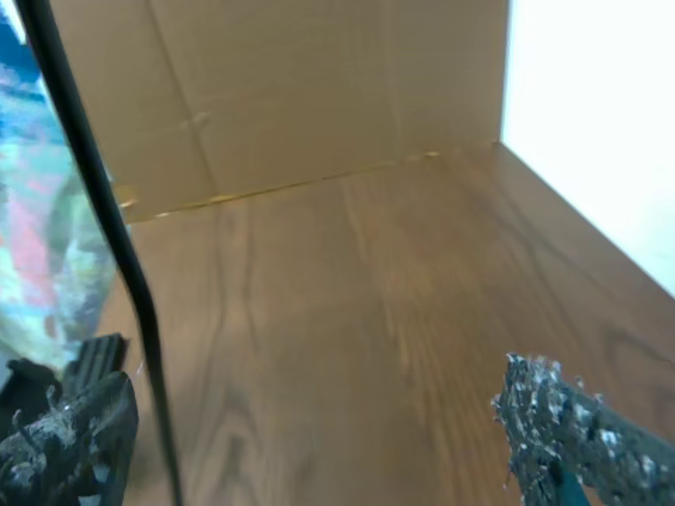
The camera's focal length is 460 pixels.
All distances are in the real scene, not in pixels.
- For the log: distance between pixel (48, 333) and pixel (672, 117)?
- 123.0 centimetres.
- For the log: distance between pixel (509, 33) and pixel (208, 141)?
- 60.1 centimetres.
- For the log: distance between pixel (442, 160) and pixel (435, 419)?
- 59.2 centimetres.
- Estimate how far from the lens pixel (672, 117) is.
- 54.6 centimetres.
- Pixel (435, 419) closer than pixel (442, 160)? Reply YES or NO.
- YES.
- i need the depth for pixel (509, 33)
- 85.5 centimetres.
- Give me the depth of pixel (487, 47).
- 86.2 centimetres.
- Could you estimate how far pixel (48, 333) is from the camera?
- 103.8 centimetres.
